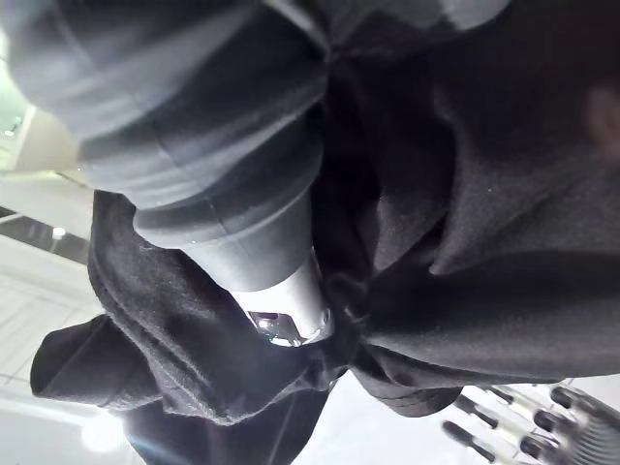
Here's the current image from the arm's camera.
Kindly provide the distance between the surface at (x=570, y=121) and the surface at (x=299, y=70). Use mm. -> Around 65 millimetres.
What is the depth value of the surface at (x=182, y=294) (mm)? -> About 75 millimetres from the camera.
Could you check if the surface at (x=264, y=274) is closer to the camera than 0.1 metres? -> yep
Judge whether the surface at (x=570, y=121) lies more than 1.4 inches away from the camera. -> yep
